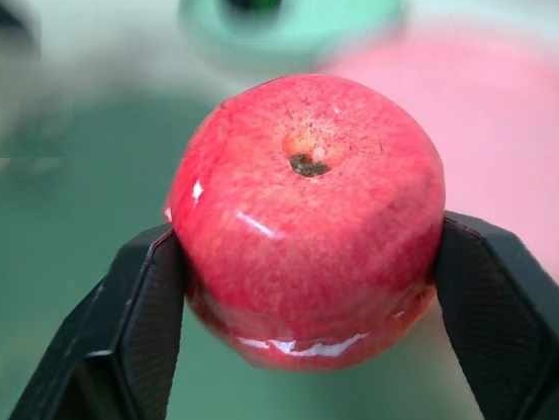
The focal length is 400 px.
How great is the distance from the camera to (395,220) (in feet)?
0.262

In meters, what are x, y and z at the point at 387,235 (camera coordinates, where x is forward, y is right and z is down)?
(0.079, 0.021, 0.005)

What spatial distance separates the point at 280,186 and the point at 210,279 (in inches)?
0.93

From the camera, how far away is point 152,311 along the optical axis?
0.069 metres

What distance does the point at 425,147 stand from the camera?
9.1cm

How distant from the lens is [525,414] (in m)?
0.065

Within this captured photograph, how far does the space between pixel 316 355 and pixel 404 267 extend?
0.026 meters

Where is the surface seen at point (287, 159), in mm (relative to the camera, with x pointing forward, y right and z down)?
(87, 2, -11)

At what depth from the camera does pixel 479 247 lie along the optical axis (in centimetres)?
7.5

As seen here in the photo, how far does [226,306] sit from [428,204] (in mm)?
47

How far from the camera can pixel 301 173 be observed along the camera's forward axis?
0.085 m

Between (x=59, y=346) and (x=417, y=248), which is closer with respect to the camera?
(x=59, y=346)

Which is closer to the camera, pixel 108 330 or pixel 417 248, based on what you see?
pixel 108 330

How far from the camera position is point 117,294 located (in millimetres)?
65

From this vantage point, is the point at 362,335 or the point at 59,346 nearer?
the point at 59,346

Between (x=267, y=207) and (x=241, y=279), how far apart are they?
1.5 cm

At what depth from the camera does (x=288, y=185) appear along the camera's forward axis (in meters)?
0.081

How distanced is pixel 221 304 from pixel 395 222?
3.9cm

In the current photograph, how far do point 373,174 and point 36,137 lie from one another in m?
0.269

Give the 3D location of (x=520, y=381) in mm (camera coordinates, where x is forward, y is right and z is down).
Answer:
(65, 39, 28)

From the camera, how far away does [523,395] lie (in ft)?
0.212
